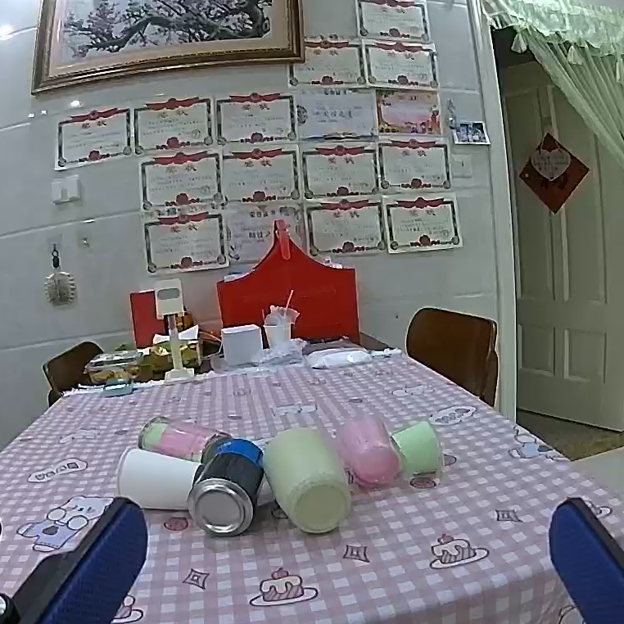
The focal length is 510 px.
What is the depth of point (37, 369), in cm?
153.4
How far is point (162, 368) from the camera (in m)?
1.241
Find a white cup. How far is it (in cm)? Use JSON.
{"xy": [156, 479], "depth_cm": 50.2}
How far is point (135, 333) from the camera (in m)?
1.454
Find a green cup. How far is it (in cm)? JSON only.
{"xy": [308, 491], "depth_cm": 44.6}
